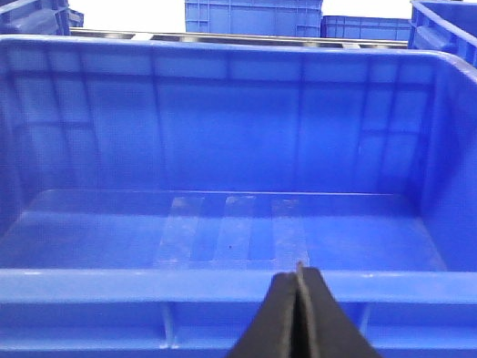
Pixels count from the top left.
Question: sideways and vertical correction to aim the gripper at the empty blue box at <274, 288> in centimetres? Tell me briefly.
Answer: 0.6 centimetres to the left and 1.3 centimetres up should do it.

